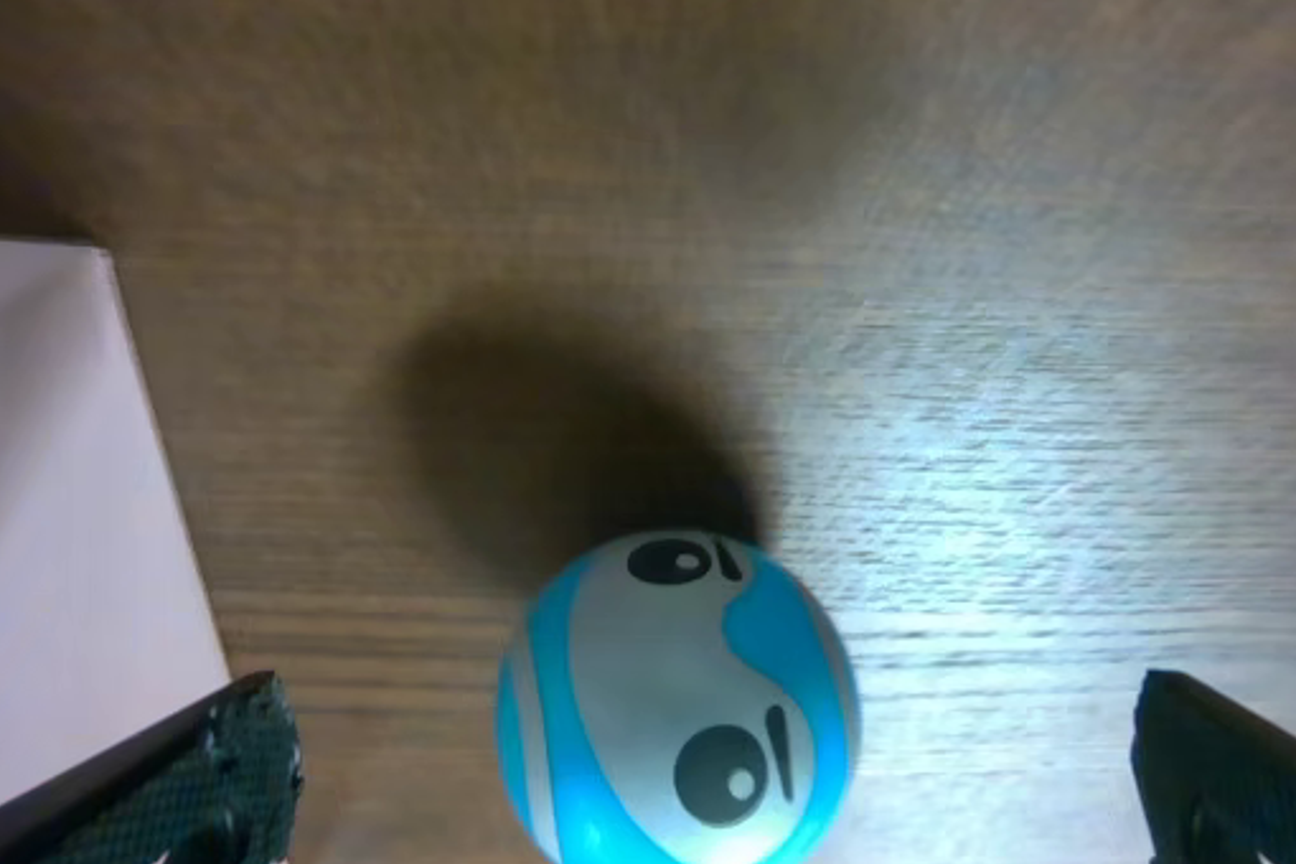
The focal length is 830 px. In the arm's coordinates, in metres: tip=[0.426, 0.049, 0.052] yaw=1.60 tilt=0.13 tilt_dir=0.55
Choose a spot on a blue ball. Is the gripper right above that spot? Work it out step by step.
Blue ball: at (677, 722)
Where the gripper would land: (680, 543)
Gap right in the picture: about -0.001 m
Gap up in the picture: about -0.012 m
Picture right, in the arm's axes = (cos(yaw), sin(yaw)) = (cos(1.60), sin(1.60)) = (-0.029, 1.000)
Picture up, in the arm's axes = (-sin(yaw), cos(yaw)) = (-1.000, -0.029)
Move = gap right * picture right + gap up * picture up = -0.001 * (-0.029, 1.000) + (-0.012) * (-1.000, -0.029) = (0.012, -0.001) m
Target = tip + move = (0.426, 0.049) + (0.012, -0.001) = (0.438, 0.048) m
Length of the move = sqrt(0.012^2 + (-0.001)^2) = 0.012 m
Lined up (within 0.02 m)? 0.012 < 0.02, so yes
